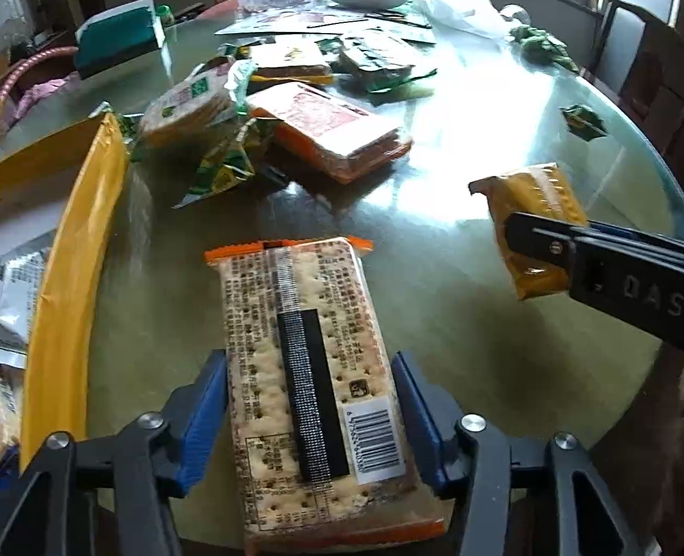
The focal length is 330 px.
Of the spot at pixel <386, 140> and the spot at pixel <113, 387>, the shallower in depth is the spot at pixel <113, 387>.
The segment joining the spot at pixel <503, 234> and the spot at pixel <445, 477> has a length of 12 centimetres.
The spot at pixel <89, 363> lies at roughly 14 centimetres from the camera.
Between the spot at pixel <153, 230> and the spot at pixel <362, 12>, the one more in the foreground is the spot at pixel <153, 230>.
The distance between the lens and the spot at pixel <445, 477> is 7 centimetres.
